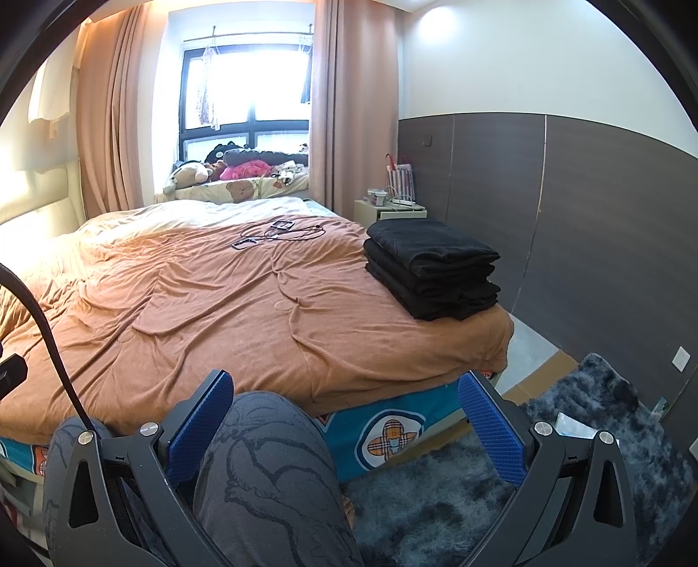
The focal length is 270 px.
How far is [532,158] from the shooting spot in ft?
3.649

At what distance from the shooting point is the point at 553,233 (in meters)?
1.117

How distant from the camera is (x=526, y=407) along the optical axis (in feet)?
2.582
